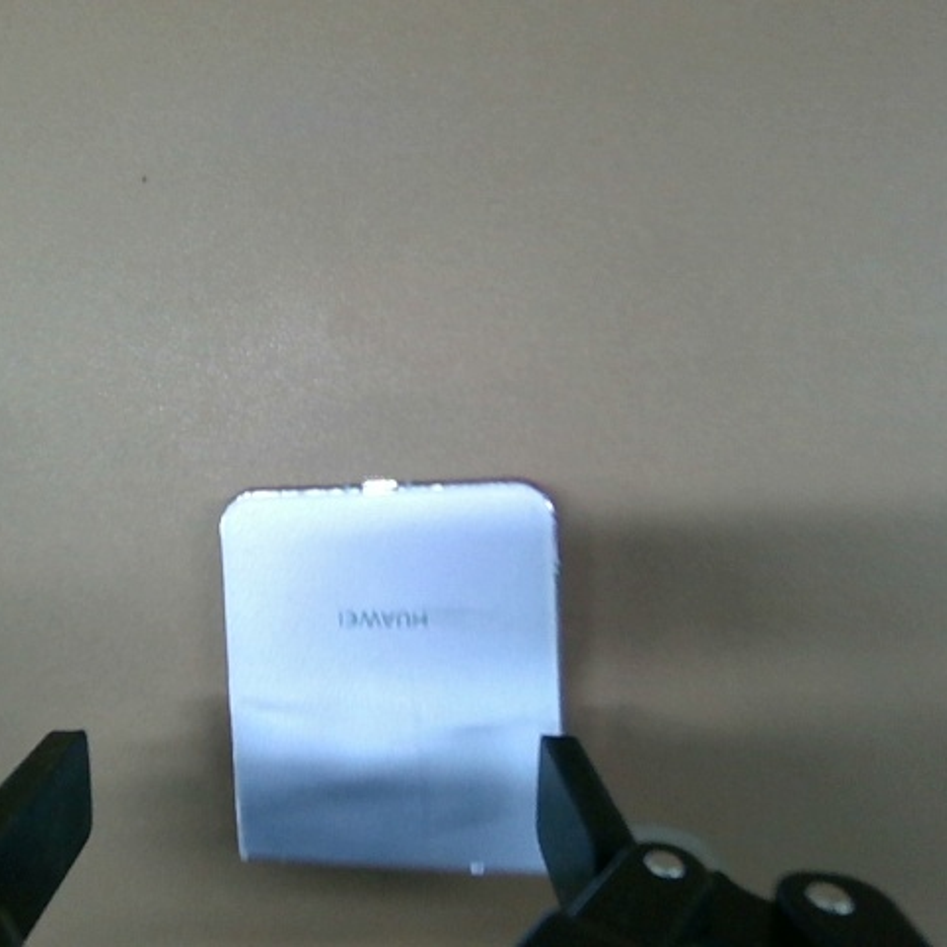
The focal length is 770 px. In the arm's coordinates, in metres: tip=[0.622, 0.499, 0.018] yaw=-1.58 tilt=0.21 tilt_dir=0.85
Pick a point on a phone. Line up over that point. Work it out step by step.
Phone: pixel (391, 671)
Going straight down, the gripper lands at: (324, 749)
Error right in the picture ≈ 0.015 m
Error up in the picture ≈ 0.017 m
Picture right, in the arm's axes = (cos(yaw), sin(yaw)) = (cos(-1.58), sin(-1.58)) = (-0.009, -1.000)
Picture up, in the arm's axes = (-sin(yaw), cos(yaw)) = (1.000, -0.009)
Move = error right * picture right + error up * picture up = 0.015 * (-0.009, -1.000) + 0.017 * (1.000, -0.009) = (0.017, -0.015) m
Goal = tip + move = (0.622, 0.499) + (0.017, -0.015) = (0.639, 0.484) m
Length of the move = sqrt(0.017^2 + (-0.015)^2) = 0.023 m
Lined up before moving (within 0.02 m)? 0.023 >= 0.02, so no
